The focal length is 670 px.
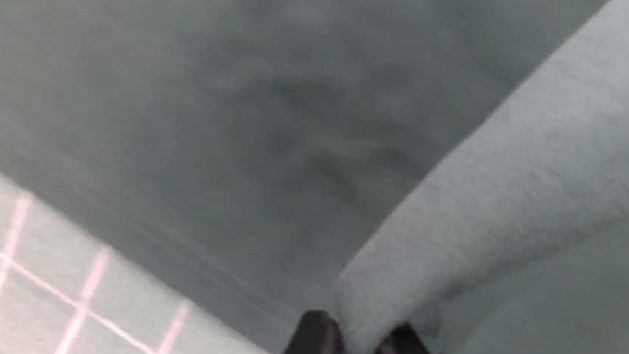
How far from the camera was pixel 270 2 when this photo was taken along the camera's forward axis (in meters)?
0.231

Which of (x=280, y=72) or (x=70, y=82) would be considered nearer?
(x=280, y=72)

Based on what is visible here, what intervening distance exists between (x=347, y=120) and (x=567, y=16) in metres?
0.078

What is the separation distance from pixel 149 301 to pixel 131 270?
0.59 inches

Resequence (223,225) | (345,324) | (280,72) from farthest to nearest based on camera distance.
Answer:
(223,225), (280,72), (345,324)

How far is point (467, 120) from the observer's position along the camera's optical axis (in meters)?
0.221

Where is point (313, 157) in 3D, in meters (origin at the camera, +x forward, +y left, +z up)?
(0.241, 0.000, 0.007)

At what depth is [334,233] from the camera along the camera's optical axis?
9.71 inches

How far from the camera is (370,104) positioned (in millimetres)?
230

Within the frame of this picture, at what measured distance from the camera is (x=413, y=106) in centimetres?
22.5

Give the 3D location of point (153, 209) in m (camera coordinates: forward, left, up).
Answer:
(0.269, 0.064, -0.013)

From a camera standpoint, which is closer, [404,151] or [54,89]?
[404,151]

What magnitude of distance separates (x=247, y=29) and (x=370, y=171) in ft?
0.217

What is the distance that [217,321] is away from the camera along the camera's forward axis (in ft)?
0.898

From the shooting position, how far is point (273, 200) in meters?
0.251

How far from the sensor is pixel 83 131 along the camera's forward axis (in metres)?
0.269

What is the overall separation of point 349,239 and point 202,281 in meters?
0.066

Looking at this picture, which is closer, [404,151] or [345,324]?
[345,324]

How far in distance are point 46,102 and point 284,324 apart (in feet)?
0.423

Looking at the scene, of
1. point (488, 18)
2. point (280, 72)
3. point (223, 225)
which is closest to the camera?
point (488, 18)

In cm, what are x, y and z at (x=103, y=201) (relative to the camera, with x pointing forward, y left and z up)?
(27.5, 8.6, -1.0)

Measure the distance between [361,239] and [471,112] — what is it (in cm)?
6.1

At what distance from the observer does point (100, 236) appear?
0.281 metres
